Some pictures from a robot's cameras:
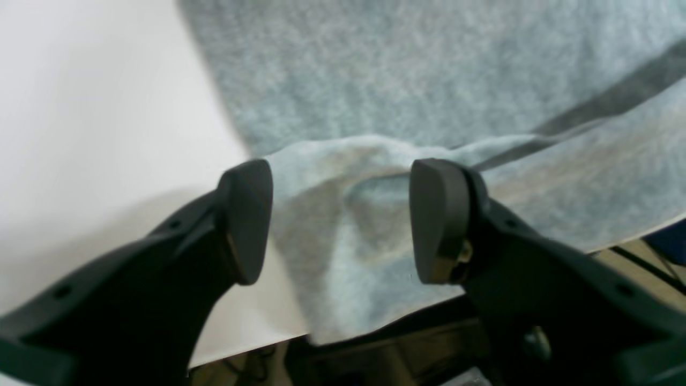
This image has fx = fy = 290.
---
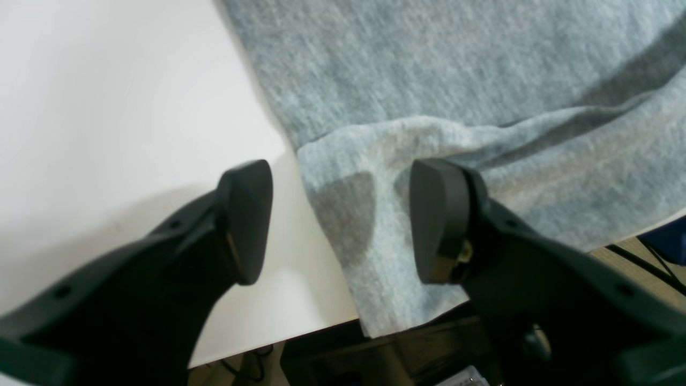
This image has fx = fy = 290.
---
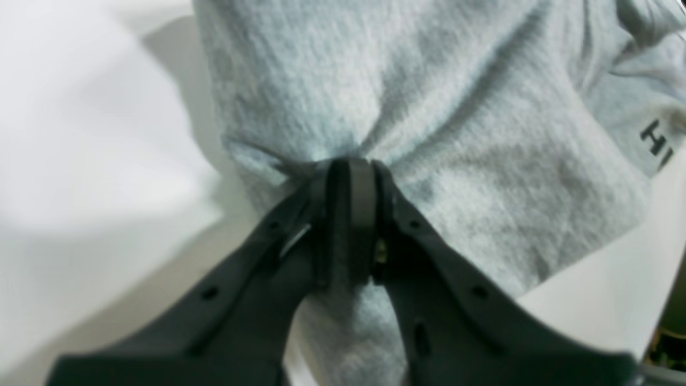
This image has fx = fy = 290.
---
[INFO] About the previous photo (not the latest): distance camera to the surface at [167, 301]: 67 millimetres.
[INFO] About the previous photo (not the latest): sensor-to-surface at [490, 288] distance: 78 millimetres.
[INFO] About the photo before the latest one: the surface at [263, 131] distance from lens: 152 millimetres.
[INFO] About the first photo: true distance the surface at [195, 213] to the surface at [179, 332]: 30 millimetres.
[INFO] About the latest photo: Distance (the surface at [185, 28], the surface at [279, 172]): 67 millimetres.
